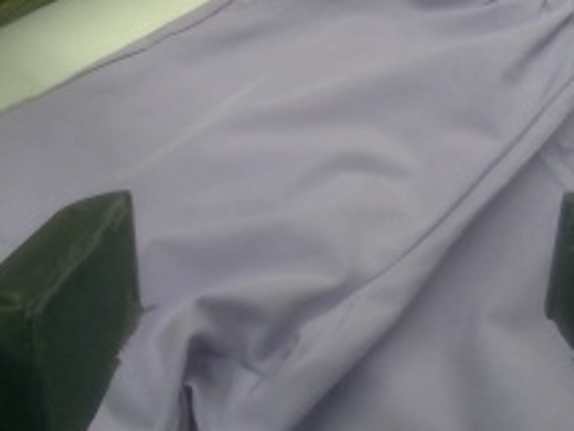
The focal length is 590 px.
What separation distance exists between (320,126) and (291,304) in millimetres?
90

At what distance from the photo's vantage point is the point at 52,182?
0.808 ft

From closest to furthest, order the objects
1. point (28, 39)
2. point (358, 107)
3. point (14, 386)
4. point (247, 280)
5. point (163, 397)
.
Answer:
1. point (14, 386)
2. point (163, 397)
3. point (247, 280)
4. point (358, 107)
5. point (28, 39)

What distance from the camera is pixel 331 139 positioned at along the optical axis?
0.243 metres

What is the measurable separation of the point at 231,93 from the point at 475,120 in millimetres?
109

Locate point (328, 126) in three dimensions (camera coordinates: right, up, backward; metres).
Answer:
(0.018, 0.038, -0.248)

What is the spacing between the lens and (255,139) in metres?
0.248

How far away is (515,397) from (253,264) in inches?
3.64

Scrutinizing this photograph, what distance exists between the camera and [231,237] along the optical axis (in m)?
0.215

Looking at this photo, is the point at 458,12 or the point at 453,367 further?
the point at 458,12

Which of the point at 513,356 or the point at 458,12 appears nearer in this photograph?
the point at 513,356

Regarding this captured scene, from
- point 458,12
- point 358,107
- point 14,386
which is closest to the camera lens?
point 14,386

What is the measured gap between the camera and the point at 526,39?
0.857ft

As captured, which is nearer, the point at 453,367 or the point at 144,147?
the point at 453,367

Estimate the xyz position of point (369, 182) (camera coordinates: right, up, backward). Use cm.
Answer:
(3.2, 1.3, -22.6)

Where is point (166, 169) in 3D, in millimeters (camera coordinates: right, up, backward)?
(-50, 19, -242)

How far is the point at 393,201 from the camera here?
0.219m

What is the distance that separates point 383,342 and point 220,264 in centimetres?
6.3

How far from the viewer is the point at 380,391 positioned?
17.3cm

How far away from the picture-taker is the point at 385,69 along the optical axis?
0.267 meters

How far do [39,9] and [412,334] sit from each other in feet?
0.963

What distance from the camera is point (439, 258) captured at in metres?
0.196
